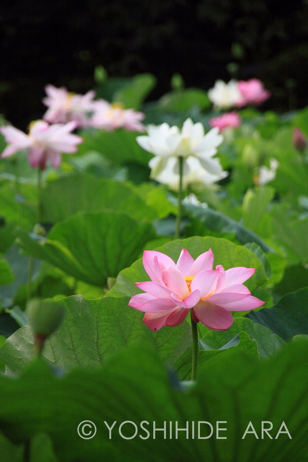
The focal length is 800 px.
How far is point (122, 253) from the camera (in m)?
1.96
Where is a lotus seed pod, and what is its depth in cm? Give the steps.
Position in the image: (44, 316)
Edges: (29, 301), (56, 327)
Size in the image = √((56 − 29)² + (327 − 301)²) = 37 px
Actual size ≈ 4.8 cm
Distance = focal length × actual size / size in the image = 800 × 4.8 / 37 = 103.8 cm
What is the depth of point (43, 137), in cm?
218.2
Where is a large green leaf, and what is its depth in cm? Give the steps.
Position in the image: (196, 249)
Edges: (118, 276), (253, 253)
Size in the image = √((253 − 118)² + (276 − 253)²) = 137 px
Actual size ≈ 26.3 cm
Distance = focal length × actual size / size in the image = 800 × 26.3 / 137 = 153.6 cm
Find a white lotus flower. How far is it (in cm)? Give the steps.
Position in the image: (183, 146)
Edges: (137, 141), (216, 150)
Size in the image = √((216 − 137)² + (150 − 141)²) = 80 px
Actual size ≈ 20.3 cm
Distance = focal length × actual size / size in the image = 800 × 20.3 / 80 = 203.0 cm
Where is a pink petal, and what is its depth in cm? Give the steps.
Position in the image: (244, 304)
Edges: (224, 307), (265, 302)
Size in the image = √((265 − 224)² + (307 − 302)²) = 41 px
Actual size ≈ 6.4 cm
Distance = focal length × actual size / size in the image = 800 × 6.4 / 41 = 124.9 cm
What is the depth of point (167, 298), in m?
1.23
